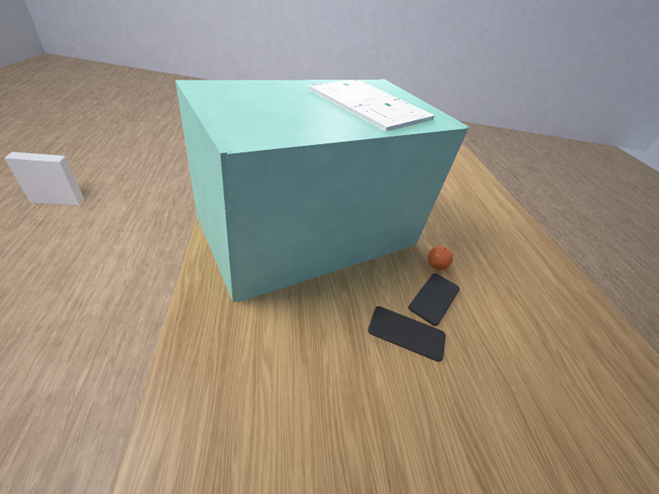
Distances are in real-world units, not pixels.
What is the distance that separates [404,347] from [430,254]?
0.27m

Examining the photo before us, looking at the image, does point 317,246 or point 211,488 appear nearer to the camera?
point 211,488

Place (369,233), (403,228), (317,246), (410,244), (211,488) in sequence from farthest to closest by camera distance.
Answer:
(410,244) → (403,228) → (369,233) → (317,246) → (211,488)

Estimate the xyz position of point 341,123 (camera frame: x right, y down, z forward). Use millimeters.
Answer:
(21, -223, 576)

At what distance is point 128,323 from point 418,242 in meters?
1.29

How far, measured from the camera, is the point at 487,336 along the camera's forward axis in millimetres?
686

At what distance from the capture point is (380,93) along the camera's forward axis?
71.3cm

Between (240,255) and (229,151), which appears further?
(240,255)

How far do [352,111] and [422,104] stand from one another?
0.21 m

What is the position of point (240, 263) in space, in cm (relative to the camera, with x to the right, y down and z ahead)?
(-16.2, 2.9, 58.5)

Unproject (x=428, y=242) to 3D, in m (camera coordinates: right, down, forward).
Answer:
(0.277, -0.013, 0.896)

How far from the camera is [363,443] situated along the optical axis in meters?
0.50

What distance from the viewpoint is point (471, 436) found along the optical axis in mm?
530

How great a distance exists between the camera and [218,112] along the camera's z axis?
20.89 inches

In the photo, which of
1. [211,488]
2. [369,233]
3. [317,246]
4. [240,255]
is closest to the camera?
[211,488]

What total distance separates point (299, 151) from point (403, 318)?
406 millimetres

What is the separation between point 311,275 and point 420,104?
1.514ft

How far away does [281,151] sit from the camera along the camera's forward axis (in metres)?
0.47

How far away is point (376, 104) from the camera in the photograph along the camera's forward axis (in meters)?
0.66

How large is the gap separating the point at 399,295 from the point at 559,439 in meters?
0.37

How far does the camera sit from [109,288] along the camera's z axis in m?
1.52

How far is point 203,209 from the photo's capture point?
2.270ft

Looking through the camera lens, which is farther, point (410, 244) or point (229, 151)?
point (410, 244)
